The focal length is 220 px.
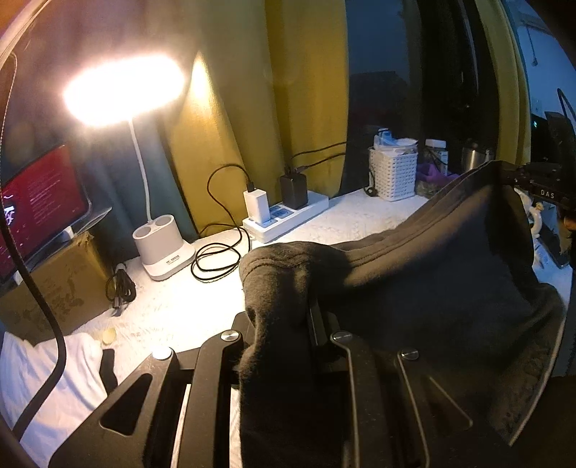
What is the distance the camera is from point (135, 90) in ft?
0.66

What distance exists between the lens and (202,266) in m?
0.36

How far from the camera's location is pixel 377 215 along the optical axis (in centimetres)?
43.8

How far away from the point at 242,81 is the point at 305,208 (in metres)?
0.28

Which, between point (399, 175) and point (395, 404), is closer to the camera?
point (395, 404)

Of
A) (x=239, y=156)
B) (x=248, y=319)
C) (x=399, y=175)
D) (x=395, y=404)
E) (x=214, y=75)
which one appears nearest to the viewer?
(x=395, y=404)

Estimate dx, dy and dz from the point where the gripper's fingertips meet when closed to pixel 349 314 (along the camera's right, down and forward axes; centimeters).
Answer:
(4.3, 1.7, 0.9)

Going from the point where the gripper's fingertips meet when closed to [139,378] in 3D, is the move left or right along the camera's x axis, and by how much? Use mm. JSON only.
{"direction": "left", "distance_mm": 49}

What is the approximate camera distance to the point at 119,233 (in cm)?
34.1

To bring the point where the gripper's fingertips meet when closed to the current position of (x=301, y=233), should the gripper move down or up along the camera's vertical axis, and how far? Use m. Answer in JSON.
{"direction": "up", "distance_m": 0.045}

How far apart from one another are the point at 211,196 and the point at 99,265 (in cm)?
24.5

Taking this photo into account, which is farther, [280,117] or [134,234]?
[280,117]

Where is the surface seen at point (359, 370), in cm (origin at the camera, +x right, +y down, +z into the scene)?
(2.4, 4.2, 5.9)

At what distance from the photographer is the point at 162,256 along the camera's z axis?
1.199ft

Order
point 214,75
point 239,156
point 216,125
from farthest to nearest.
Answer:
1. point 239,156
2. point 216,125
3. point 214,75

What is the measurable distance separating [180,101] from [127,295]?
329 millimetres

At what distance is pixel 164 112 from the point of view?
0.921 feet

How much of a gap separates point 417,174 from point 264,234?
42.9 centimetres

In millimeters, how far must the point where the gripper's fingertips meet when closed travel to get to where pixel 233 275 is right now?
223

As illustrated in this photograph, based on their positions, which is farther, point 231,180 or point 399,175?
point 399,175

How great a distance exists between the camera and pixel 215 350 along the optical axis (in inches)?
2.73

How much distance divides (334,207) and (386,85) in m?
0.44

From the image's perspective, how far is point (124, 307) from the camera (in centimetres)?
27.9

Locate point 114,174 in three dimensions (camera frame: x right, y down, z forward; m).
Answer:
(-0.296, -0.112, 0.288)

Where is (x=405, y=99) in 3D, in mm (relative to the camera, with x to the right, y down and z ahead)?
(400, -464, 549)

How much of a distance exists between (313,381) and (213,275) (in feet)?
0.98

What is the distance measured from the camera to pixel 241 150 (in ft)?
1.24
